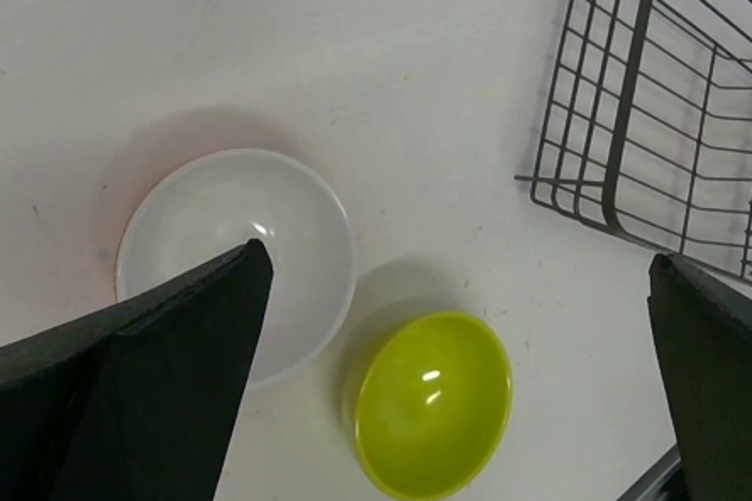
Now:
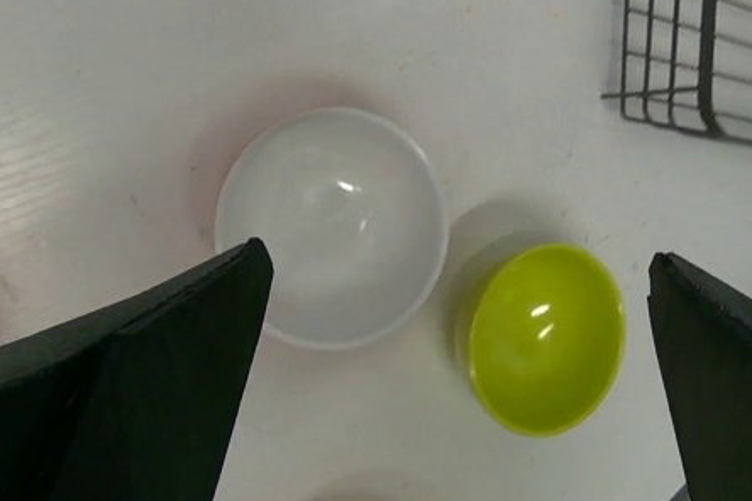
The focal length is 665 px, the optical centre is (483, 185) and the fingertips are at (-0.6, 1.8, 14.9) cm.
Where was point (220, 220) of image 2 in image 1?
[127, 244]
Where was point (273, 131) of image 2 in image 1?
[199, 162]
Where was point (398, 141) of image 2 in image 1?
[320, 190]
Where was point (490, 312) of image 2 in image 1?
[382, 371]
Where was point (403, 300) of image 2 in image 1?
[302, 347]
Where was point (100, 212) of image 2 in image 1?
out of view
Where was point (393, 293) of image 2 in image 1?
[290, 341]
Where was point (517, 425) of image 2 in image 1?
[393, 489]
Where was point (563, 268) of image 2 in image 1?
[458, 336]
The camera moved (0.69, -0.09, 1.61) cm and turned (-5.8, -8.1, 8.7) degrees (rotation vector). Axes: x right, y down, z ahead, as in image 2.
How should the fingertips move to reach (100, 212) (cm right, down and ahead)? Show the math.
Same point in image 1: out of view, so can't triangulate
Depth by eye ≈ 31.5 cm
Right of the camera ≈ -18.3 cm
Down from the camera ≈ 1.3 cm
From the fingertips = (right, down, depth) − fingertips = (-18.3, 1.3, 31.5) − (-0.6, 1.8, 14.9) = (-17.7, -0.5, 16.6) cm
Would the fingertips close on that exact spot? no
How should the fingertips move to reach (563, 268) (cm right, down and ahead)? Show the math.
Same point in image 1: (458, 336)
Lens distortion: small
With the camera's turn undone = (458, 336) rotated by (5.8, 8.1, -8.7) degrees = (569, 262)
Disparity in x = 569 − 563 = 6 px, too small to triangulate
Depth by eye ≈ 40.6 cm
Right of the camera = (x − centre x) × depth ÷ focal length = (563 − 483) × 40.6 ÷ 665 = 4.9 cm
Down from the camera = (y − centre y) × depth ÷ focal length = (268 − 185) × 40.6 ÷ 665 = 5.1 cm
From the fingertips = (right, down, depth) − fingertips = (4.9, 5.1, 40.6) − (-0.6, 1.8, 14.9) = (5.5, 3.3, 25.7) cm
Would the fingertips close on that exact spot? no
